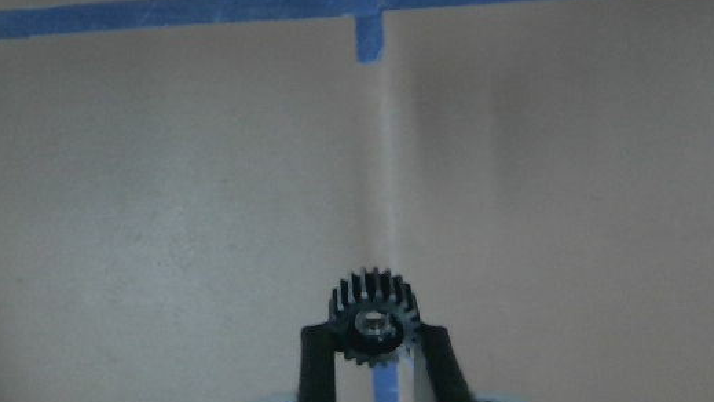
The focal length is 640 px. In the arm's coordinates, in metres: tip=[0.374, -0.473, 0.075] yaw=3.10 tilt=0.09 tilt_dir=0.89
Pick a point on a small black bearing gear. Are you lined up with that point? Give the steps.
Small black bearing gear: pixel (373, 307)
Where the gripper would land: (372, 360)
Gap right in the image ≈ 0.000 m
Gap up in the image ≈ 0.014 m
Image right, in the arm's axes = (cos(yaw), sin(yaw)) = (cos(3.10), sin(3.10)) = (-0.999, 0.042)
Image up, in the arm's axes = (-sin(yaw), cos(yaw)) = (-0.042, -0.999)
Move = gap right * image right + gap up * image up = 0.000 * (-0.999, 0.042) + 0.014 * (-0.042, -0.999) = (-0.001, -0.014) m
Target = tip + move = (0.374, -0.473) + (-0.001, -0.014) = (0.373, -0.487) m
Distance to move = sqrt((-0.001)^2 + (-0.014)^2) = 0.014 m
Lined up (within 0.02 m)? 0.014 < 0.02, so yes
